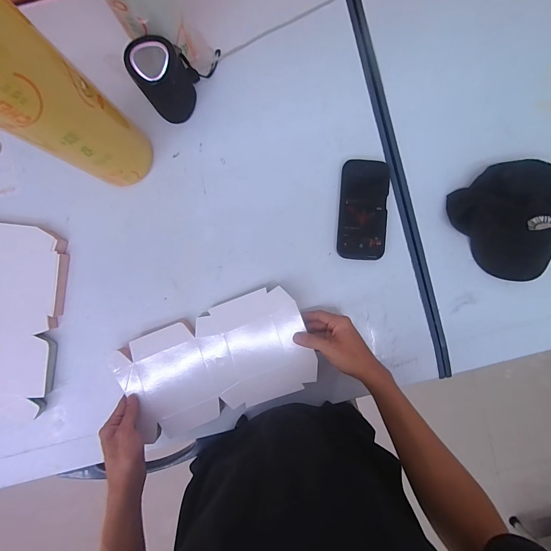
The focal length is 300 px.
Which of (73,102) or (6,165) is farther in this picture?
(6,165)

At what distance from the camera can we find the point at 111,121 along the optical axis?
0.41m

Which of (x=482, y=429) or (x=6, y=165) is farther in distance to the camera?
(x=482, y=429)

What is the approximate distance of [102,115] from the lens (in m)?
0.39

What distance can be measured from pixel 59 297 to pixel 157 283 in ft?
0.55

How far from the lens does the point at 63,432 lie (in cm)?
55.6

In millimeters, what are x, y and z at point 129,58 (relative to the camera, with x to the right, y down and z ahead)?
(-202, -302, 428)

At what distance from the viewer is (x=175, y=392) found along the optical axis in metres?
0.52

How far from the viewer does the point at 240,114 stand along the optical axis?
530 mm

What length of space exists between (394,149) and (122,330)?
583mm

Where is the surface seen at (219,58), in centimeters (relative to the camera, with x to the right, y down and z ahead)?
(-9.6, -37.6, 53.1)

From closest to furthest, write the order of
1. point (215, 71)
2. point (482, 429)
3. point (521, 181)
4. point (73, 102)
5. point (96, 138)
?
1. point (73, 102)
2. point (96, 138)
3. point (521, 181)
4. point (215, 71)
5. point (482, 429)

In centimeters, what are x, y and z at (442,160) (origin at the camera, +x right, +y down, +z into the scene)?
(28.7, -19.6, 51.2)

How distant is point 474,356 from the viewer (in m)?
0.53

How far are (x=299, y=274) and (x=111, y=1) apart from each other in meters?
0.45

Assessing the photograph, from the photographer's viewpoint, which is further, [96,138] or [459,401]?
[459,401]

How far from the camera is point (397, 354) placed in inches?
20.82

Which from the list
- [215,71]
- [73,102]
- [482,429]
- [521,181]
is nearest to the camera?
[73,102]

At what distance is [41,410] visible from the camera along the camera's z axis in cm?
53.5

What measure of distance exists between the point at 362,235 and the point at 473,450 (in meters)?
1.56

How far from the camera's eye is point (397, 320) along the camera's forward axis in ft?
1.72

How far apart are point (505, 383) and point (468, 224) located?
1.37m

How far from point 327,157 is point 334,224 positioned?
11.7 centimetres
